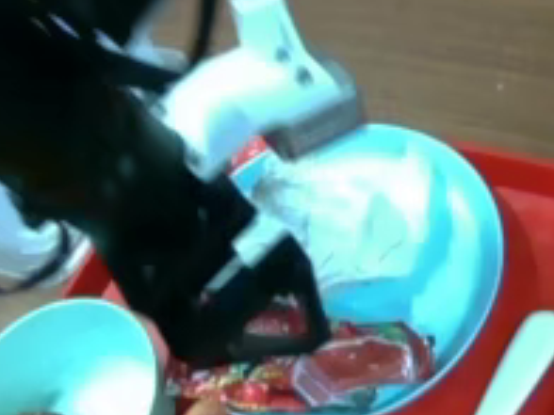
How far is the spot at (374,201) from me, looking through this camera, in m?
Roughly 0.488 m.
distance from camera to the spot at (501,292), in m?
Roughly 0.448 m.
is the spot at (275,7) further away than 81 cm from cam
No.
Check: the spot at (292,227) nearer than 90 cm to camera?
Yes.
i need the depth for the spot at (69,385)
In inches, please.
Roughly 20.1 in.
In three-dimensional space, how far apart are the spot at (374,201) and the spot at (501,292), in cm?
Roughly 8.5 cm.
